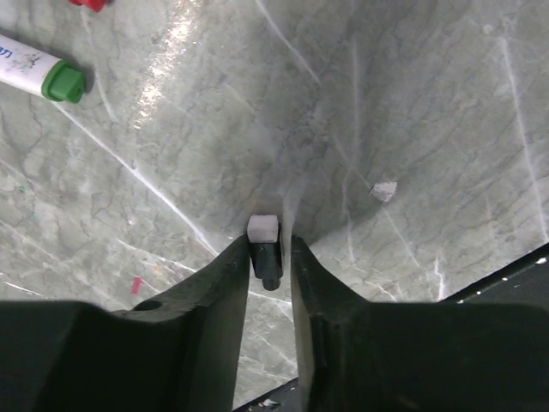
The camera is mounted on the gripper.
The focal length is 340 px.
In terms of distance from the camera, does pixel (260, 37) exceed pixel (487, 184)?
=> No
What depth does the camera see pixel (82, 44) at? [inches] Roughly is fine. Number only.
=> 4
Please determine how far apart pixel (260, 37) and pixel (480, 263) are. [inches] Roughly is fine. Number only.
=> 5
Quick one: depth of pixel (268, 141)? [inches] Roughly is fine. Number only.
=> 5
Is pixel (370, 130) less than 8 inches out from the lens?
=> Yes
